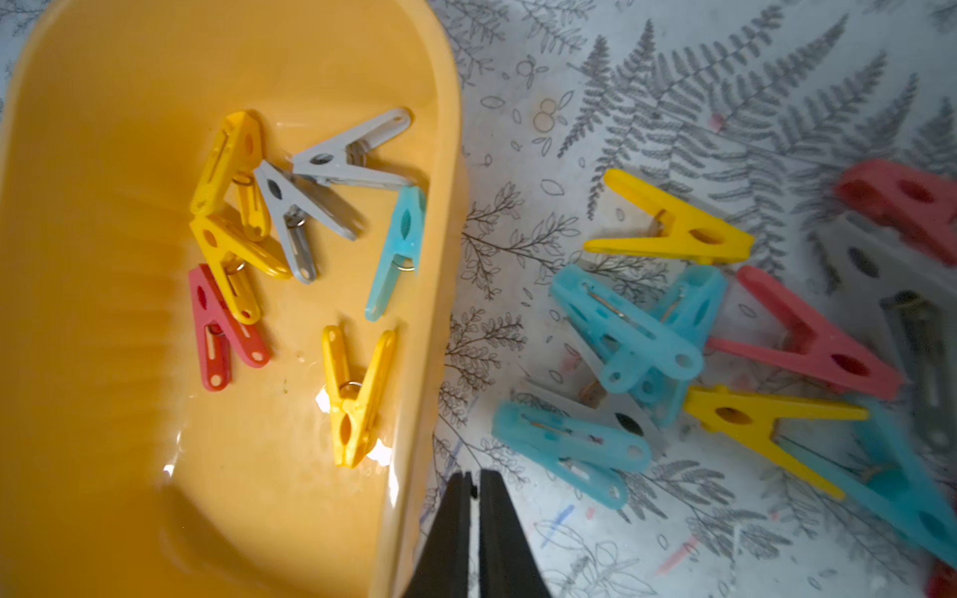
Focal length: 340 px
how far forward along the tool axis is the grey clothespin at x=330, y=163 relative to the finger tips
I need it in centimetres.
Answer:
9.3 centimetres
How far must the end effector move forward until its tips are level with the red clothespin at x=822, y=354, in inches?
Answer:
1.2 inches
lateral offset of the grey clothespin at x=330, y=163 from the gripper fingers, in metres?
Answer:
left: 0.064 metres
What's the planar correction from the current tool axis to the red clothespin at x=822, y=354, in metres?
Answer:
right: 0.115 metres, then up: 0.023 metres
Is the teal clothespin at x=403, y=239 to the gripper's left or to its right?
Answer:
left
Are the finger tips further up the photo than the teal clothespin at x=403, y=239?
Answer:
no
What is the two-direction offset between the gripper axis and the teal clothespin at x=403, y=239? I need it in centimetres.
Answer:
left: 3.0 centimetres, then up: 4.6 centimetres
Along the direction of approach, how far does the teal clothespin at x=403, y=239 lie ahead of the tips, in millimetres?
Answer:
73 millimetres
